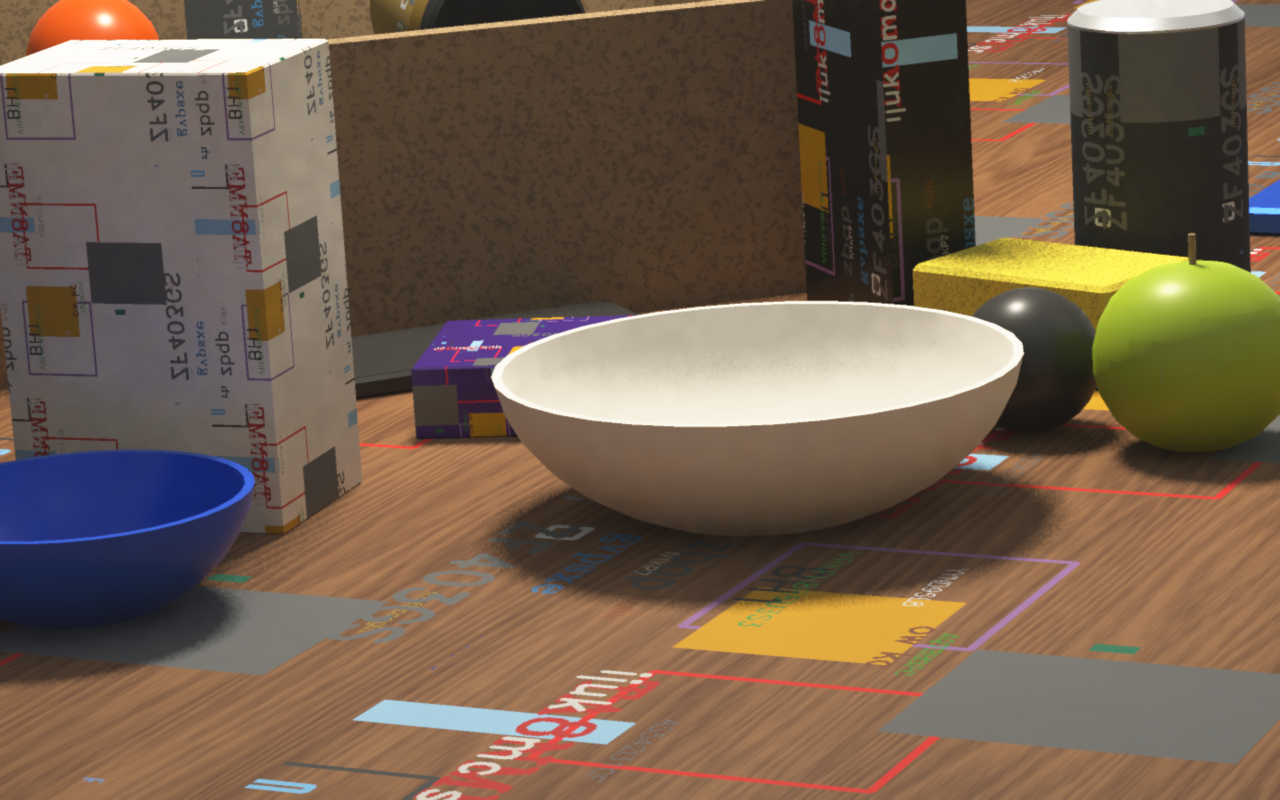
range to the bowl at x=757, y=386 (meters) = 1.42
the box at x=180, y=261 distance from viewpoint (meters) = 1.35
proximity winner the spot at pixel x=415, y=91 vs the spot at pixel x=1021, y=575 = spot at pixel x=1021, y=575
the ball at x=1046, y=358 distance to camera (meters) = 1.40
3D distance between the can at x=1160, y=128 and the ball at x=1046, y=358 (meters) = 0.16
